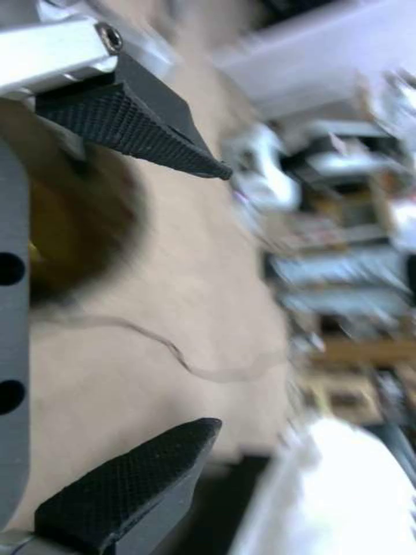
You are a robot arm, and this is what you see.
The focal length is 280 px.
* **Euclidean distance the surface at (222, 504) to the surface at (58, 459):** 0.33 metres
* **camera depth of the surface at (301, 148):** 1.64 metres
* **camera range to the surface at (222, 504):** 0.70 metres
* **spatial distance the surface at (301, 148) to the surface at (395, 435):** 2.24 metres
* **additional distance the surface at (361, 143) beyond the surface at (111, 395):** 0.91 metres
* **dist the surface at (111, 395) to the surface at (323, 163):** 1.49 metres
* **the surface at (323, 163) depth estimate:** 1.64 metres
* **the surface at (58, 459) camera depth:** 0.66 metres
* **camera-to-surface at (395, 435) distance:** 2.24 metres
